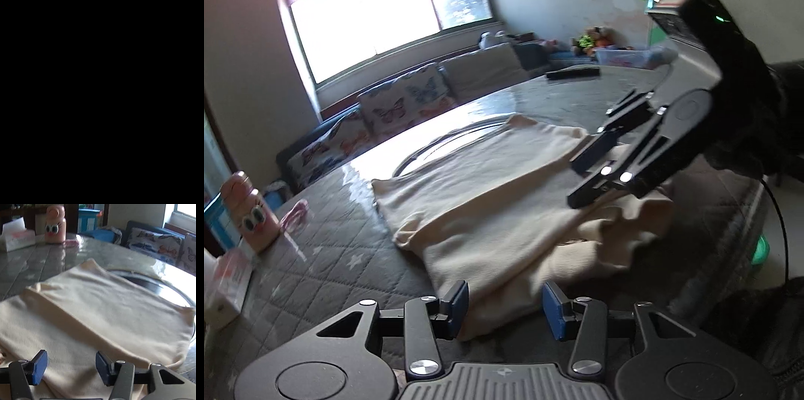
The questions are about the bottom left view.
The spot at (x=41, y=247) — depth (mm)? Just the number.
528

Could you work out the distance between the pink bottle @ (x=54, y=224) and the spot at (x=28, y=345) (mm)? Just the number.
499

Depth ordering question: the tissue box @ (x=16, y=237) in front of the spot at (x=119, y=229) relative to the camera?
Yep.

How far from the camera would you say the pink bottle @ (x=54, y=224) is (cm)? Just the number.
53.1

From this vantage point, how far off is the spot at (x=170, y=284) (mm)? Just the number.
409

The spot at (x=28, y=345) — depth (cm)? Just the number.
16.7

